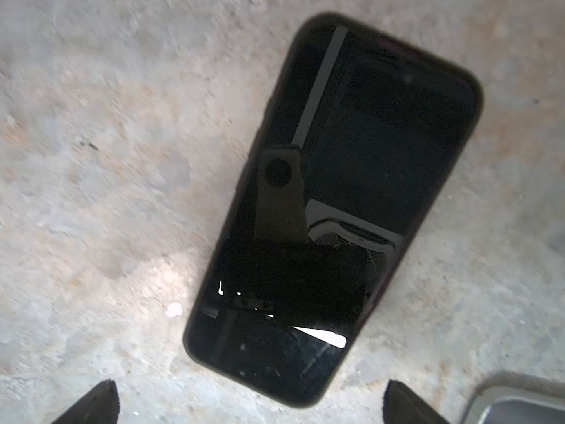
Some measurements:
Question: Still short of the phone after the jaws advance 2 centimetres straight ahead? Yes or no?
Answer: Yes.

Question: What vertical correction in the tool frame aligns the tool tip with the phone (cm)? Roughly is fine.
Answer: up by 5

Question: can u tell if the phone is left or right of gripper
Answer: right

